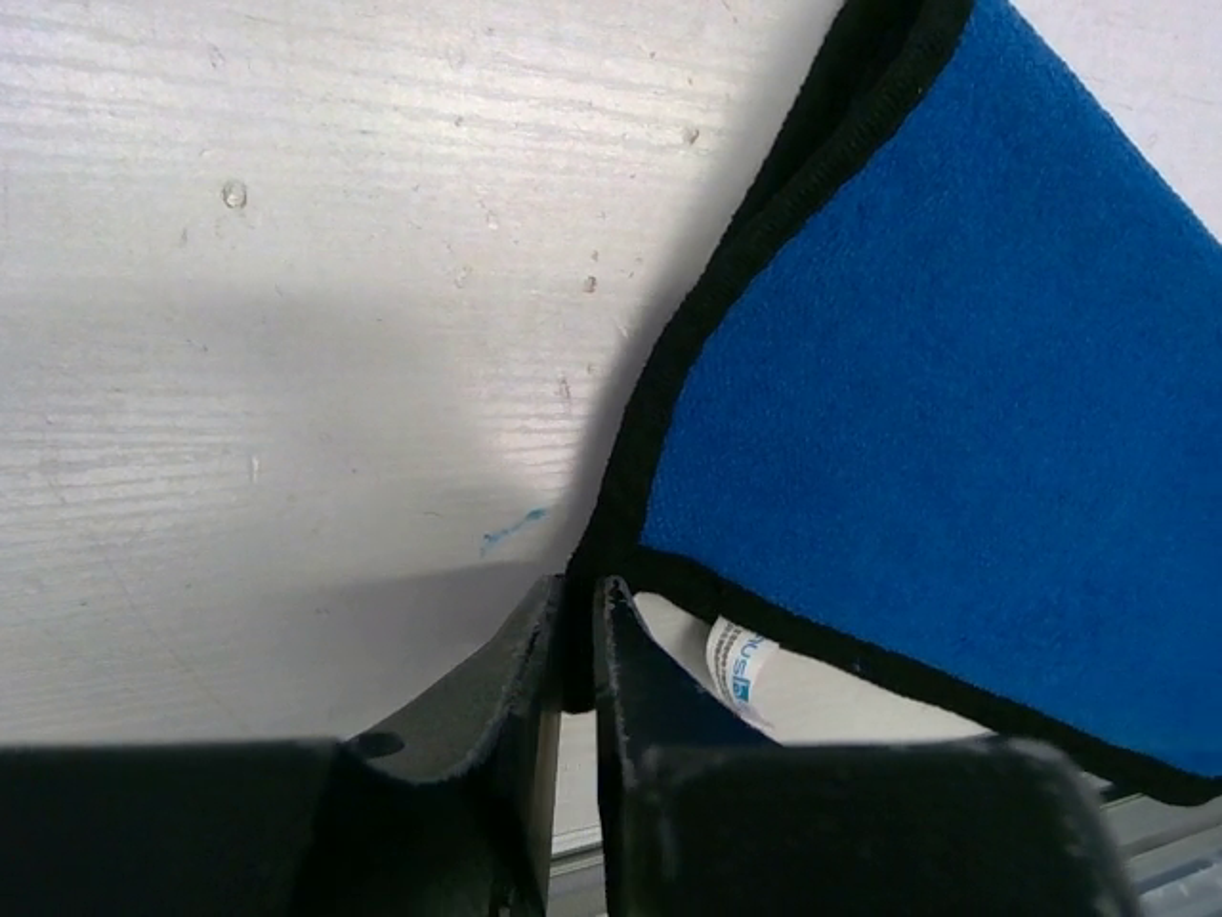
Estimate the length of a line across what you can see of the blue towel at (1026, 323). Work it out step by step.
Actual span ≈ 15.0 cm
Edge pixels: (891, 688), (1105, 113)
Span in the image = √((1105 - 891)² + (688 - 113)²) = 614 px
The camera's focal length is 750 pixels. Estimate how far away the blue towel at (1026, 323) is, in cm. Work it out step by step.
Distance from the camera = focal length · actual span / span in the image = 750 · 15.0 / 614 = 18.3 cm
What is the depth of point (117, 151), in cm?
11.8
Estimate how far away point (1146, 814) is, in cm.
26.6
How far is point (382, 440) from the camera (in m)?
0.144
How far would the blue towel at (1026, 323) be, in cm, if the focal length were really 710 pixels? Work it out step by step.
Distance from the camera = focal length · actual span / span in the image = 710 · 15.0 / 614 = 17.3 cm
